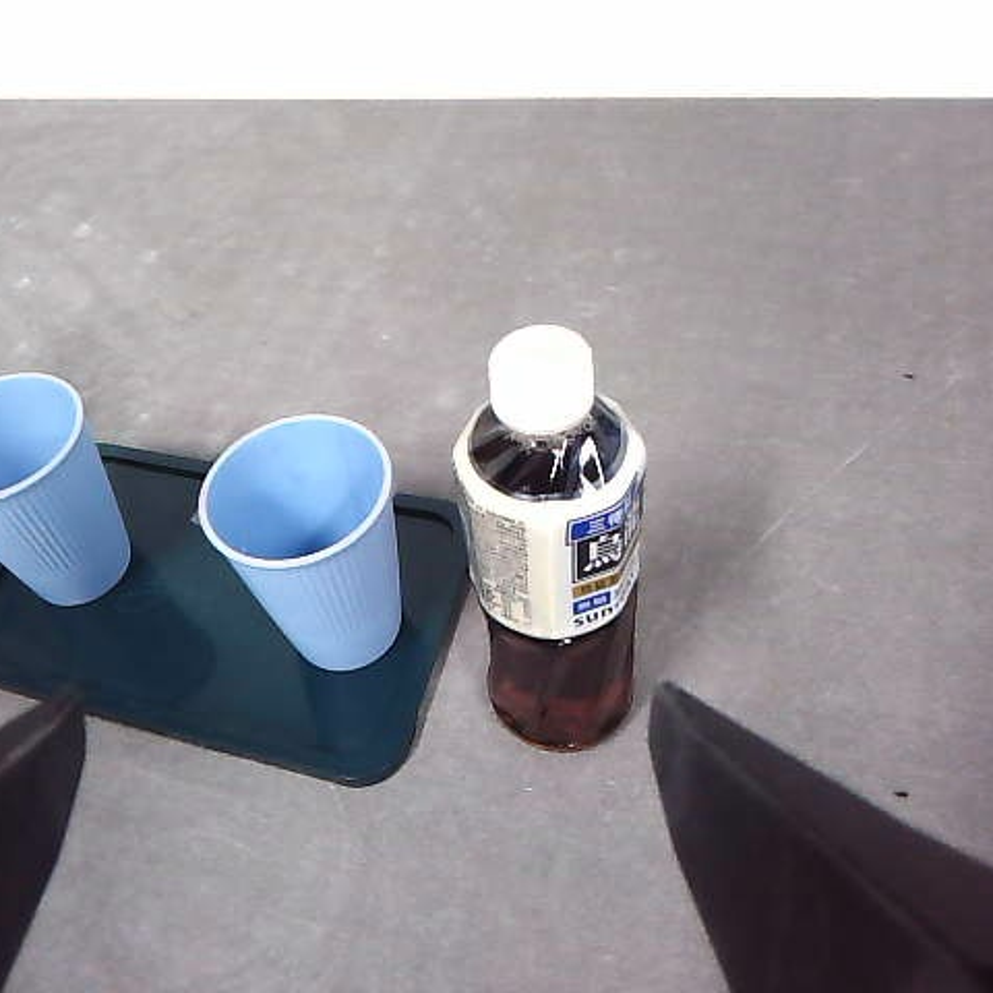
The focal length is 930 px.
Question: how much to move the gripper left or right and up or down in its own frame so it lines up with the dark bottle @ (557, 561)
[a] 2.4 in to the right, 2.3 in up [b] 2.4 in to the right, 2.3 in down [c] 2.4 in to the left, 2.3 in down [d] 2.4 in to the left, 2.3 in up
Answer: b

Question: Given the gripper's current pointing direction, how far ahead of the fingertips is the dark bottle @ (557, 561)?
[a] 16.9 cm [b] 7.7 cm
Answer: a

